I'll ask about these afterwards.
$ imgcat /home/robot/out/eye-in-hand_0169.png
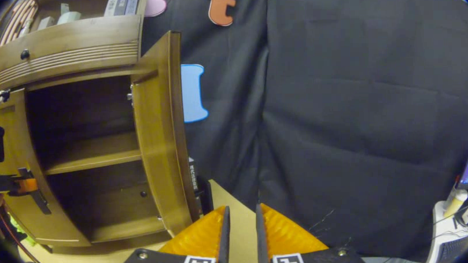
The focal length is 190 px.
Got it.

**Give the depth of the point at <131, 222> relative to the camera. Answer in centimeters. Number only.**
52.8

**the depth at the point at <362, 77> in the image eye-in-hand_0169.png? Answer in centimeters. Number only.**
64.7

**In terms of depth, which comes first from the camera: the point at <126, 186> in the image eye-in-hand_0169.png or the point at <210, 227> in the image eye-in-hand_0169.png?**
point at <210, 227> in the image eye-in-hand_0169.png

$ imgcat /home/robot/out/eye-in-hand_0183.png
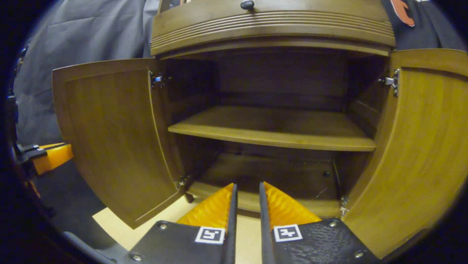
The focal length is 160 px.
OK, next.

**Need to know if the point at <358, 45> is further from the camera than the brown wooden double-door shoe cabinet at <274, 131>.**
no

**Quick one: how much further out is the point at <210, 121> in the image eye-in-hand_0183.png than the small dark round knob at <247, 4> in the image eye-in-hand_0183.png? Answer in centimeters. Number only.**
27.5

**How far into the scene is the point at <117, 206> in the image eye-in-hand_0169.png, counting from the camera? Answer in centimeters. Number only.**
61.1

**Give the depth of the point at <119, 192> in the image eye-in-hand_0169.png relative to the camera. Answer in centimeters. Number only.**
71.3

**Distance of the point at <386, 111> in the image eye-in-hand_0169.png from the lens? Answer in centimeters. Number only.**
58.3

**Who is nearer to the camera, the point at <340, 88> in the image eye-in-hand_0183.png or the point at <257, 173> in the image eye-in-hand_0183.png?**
point at <340, 88> in the image eye-in-hand_0183.png

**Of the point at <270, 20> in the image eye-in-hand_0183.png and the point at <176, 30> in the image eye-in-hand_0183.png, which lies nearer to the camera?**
point at <270, 20> in the image eye-in-hand_0183.png

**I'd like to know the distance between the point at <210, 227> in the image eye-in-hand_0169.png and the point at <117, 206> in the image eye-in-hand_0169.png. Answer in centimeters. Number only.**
74.5

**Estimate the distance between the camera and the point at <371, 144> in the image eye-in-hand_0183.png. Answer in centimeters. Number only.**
26.6

